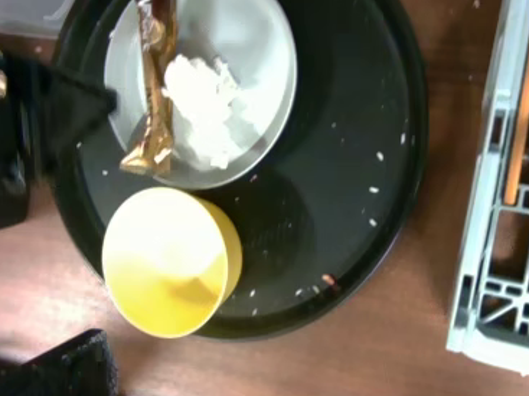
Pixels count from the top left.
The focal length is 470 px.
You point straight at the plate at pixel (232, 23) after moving 9 cm left and 3 cm up.
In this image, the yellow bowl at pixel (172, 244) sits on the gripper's left.
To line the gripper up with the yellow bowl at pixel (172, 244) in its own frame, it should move 15 cm left and 15 cm down.
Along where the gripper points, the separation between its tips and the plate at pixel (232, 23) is 35 cm.
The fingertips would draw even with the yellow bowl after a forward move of 29 cm.
